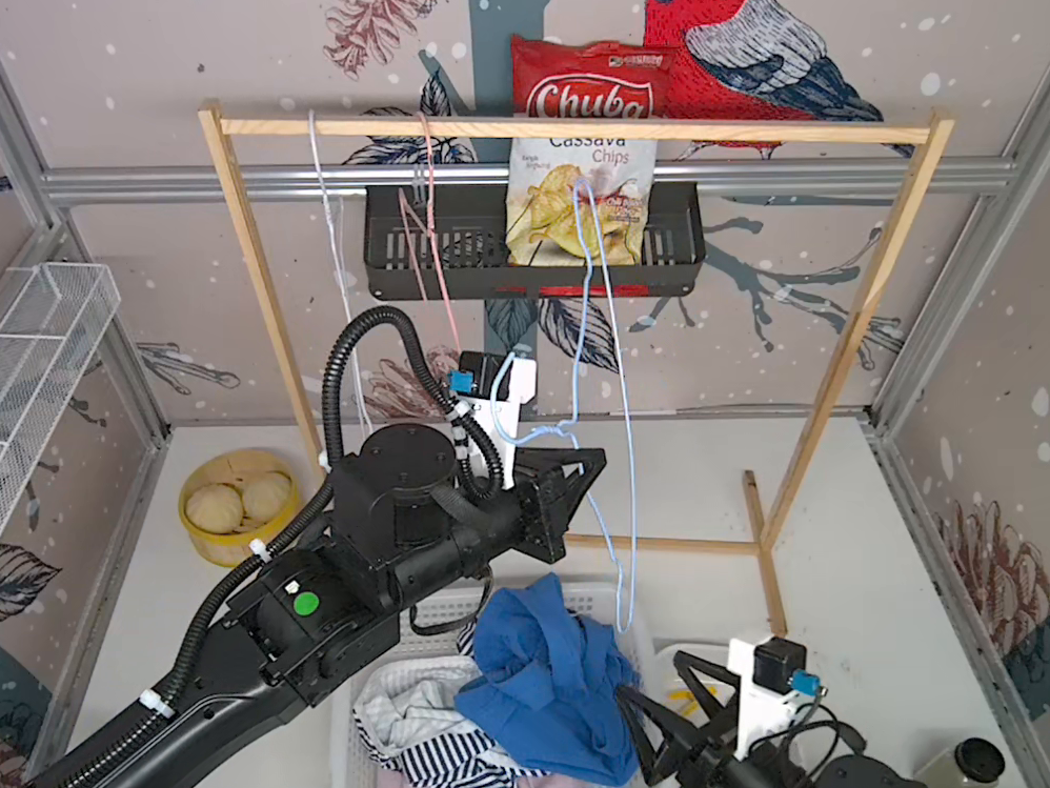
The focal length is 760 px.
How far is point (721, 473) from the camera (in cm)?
113.0
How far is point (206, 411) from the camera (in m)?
1.267
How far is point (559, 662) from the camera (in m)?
0.804
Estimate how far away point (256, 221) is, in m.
0.728
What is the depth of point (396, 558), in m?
0.456
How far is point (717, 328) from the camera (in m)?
1.201
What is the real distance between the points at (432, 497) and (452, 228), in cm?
62.9
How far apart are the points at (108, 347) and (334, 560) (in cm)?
79.8
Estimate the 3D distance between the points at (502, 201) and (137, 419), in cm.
69.8
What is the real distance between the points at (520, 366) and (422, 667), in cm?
48.5
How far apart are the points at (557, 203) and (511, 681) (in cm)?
54.6
